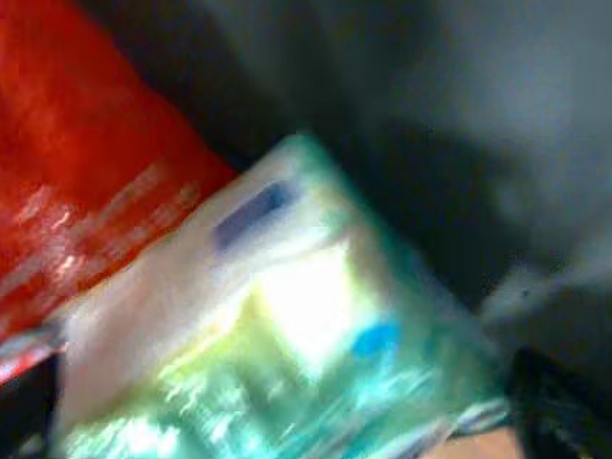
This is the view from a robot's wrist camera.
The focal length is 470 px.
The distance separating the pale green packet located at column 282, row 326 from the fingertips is 3 centimeters.
